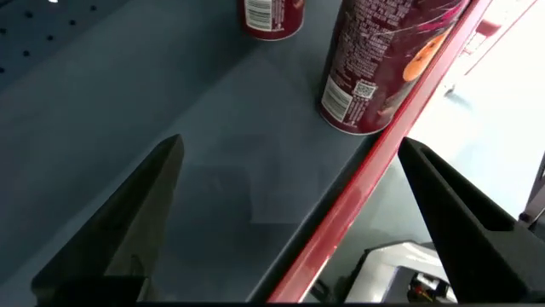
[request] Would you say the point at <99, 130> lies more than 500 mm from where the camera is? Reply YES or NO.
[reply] NO
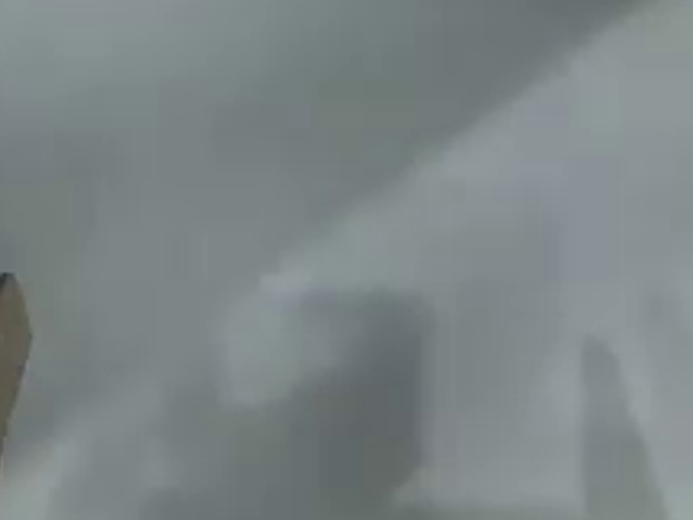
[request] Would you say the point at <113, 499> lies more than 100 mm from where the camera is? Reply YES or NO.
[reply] YES
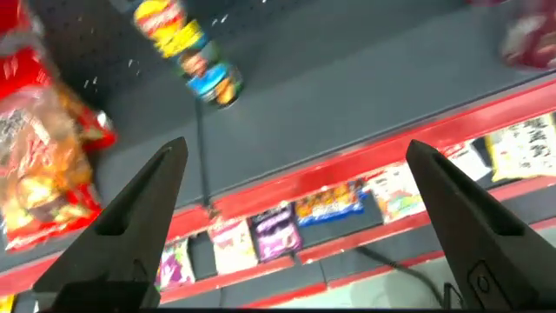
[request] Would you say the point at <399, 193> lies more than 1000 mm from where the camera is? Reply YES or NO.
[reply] NO
